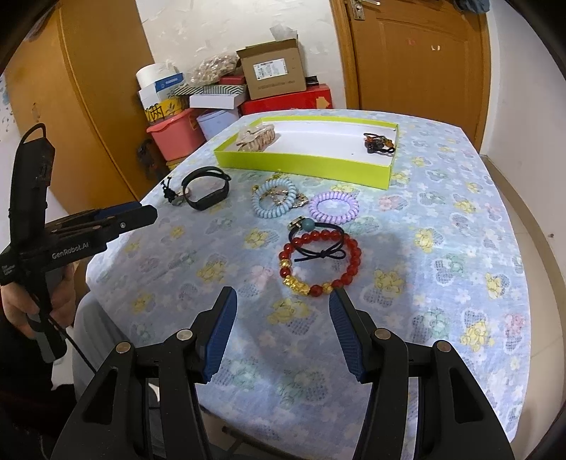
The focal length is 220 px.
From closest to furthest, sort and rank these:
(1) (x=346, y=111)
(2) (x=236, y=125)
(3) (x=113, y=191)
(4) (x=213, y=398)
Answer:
(4) (x=213, y=398), (1) (x=346, y=111), (2) (x=236, y=125), (3) (x=113, y=191)

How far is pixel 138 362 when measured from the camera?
0.058 meters

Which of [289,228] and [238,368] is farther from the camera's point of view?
[289,228]

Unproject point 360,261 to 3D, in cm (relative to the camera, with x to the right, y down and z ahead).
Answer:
(6.8, 2.1, 18.2)

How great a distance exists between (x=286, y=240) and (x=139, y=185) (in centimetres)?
91.2

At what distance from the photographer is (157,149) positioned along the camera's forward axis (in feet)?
2.833

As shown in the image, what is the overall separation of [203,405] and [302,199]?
9.04 inches

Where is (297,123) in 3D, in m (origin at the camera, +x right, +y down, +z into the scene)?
(0.029, -0.221, 0.380)

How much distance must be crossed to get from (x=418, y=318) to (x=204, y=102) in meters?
0.962

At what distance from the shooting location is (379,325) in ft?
0.465

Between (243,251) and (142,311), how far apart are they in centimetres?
13.1

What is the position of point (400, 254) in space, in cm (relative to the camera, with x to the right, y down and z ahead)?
(10.7, 1.5, 17.6)

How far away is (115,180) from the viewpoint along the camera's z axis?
2.224 feet

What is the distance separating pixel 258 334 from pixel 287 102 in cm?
91.2

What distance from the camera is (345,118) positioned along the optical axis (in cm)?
32.9

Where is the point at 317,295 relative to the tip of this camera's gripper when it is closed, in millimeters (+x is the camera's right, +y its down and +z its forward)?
(27, 10, 39)

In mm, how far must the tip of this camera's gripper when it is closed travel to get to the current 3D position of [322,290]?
50

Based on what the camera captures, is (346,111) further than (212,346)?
Yes

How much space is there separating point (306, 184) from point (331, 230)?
0.295 ft

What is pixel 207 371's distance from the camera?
63 millimetres

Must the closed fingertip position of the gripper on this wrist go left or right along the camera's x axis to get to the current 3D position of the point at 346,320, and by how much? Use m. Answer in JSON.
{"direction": "right", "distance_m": 0.027}

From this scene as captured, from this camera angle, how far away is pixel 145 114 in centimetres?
76.2

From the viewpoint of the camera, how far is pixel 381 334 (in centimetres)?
7.2

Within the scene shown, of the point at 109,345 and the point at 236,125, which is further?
the point at 236,125

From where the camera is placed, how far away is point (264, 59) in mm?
662

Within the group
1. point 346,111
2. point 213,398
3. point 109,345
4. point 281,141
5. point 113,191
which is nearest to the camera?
point 213,398

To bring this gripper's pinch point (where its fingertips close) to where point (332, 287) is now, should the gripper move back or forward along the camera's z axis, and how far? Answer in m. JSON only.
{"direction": "forward", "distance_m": 0.038}
